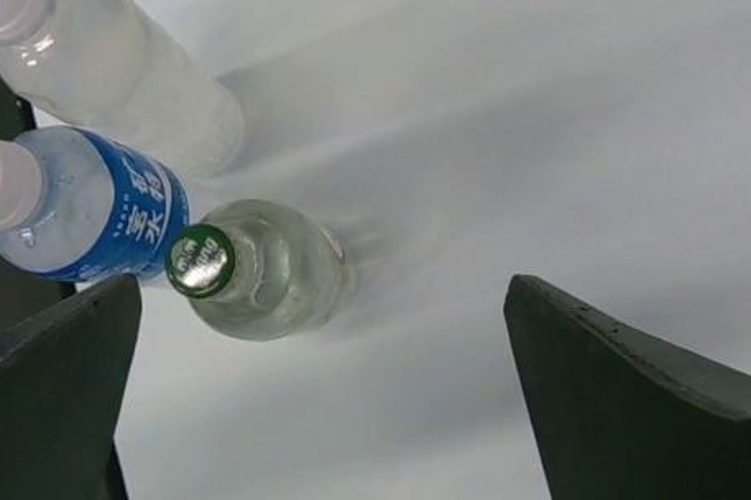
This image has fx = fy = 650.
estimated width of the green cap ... 25 mm
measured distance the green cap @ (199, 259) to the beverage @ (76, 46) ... 101 mm
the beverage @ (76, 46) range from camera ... 253 mm
